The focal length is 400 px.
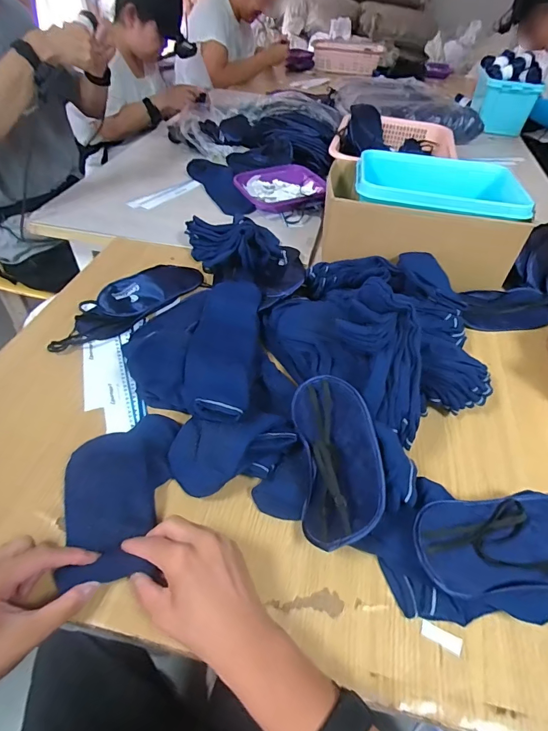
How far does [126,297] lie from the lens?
25.13 inches

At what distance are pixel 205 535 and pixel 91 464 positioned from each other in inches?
6.55

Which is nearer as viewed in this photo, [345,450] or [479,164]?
[345,450]

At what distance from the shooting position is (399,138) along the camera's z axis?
114.0cm

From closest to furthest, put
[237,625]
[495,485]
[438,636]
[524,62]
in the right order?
[237,625]
[438,636]
[495,485]
[524,62]

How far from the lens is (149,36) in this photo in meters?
1.246

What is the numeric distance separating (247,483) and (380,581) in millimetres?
164

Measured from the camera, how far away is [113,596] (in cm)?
36.1

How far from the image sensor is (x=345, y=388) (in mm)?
420

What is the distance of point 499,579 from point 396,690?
0.130 m

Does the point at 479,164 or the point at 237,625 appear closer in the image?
the point at 237,625

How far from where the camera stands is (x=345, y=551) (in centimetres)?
39.4

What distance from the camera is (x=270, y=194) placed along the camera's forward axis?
35.47 inches

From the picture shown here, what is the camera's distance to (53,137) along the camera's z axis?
99.7cm

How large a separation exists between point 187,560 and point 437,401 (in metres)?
0.352

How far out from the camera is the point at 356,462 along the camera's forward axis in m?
0.402

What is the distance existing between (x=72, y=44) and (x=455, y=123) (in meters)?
1.089

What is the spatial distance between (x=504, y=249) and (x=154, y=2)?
1309 mm

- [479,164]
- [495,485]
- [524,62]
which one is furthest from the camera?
[524,62]

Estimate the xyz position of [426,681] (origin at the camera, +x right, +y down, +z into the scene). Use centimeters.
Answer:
(12.6, 26.1, 32.7)

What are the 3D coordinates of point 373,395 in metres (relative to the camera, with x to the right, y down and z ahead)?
(0.107, 0.032, 0.425)

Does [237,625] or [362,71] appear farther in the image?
[362,71]

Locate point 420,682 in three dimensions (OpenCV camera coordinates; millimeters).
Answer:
(121, 262, 327)
